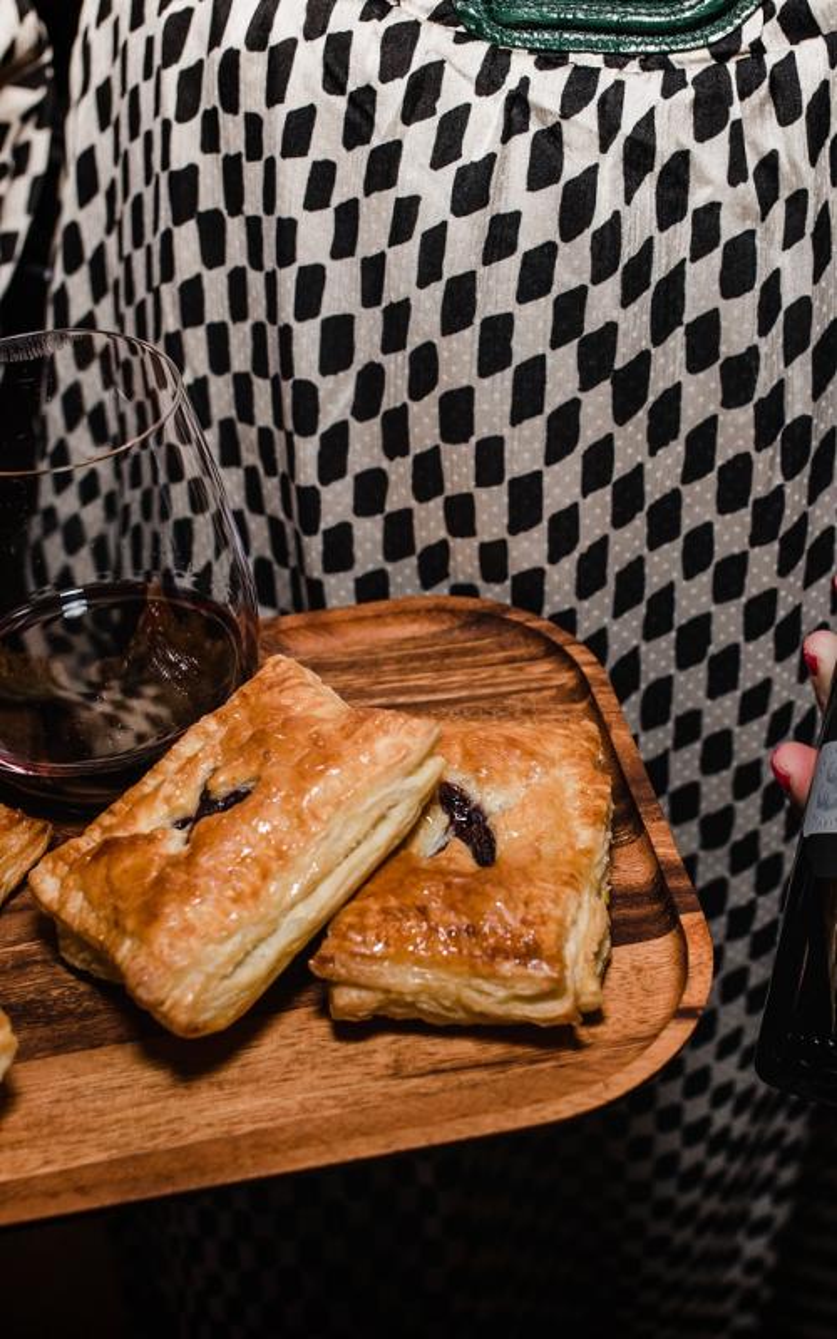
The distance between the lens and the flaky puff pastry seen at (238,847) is 21.2 inches.
